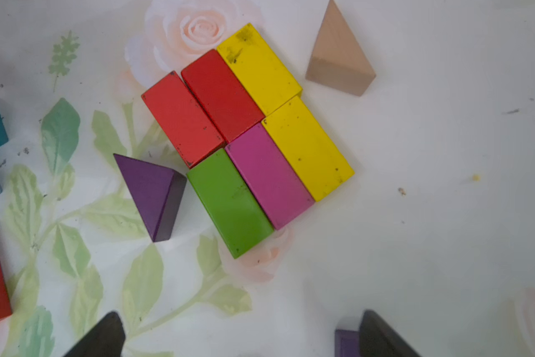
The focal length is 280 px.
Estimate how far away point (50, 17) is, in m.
0.226
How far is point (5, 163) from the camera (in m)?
0.207
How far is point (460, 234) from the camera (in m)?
0.175
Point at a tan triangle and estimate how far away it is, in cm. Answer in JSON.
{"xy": [340, 67], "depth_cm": 17.4}
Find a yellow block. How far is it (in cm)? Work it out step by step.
Location: (264, 77)
Edge pixels: (234, 34), (284, 102)
Span in pixels = sqrt((284 - 234)^2 + (102 - 34)^2) = 84 px
Actual span ≈ 5.7 cm
Distance = focal length * actual span / span in pixels = 280 * 5.7 / 84 = 19.0 cm
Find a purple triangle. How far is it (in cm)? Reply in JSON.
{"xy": [156, 184], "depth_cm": 16.6}
